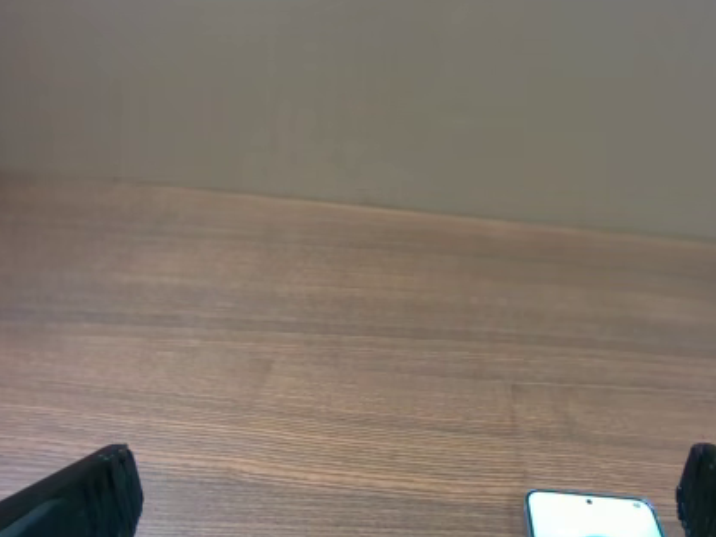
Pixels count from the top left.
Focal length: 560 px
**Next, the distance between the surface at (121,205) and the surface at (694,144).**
Measured in 3D, the distance from the surface at (121,205) to the surface at (694,144) is 0.595 m.

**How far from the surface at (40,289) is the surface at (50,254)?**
The real-world distance between the surface at (50,254) and the surface at (40,289) is approximately 0.054 m.

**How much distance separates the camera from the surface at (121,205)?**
Looking through the camera, the surface at (121,205) is about 0.583 m away.

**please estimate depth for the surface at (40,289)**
The surface at (40,289) has a depth from the camera of 0.446 m.

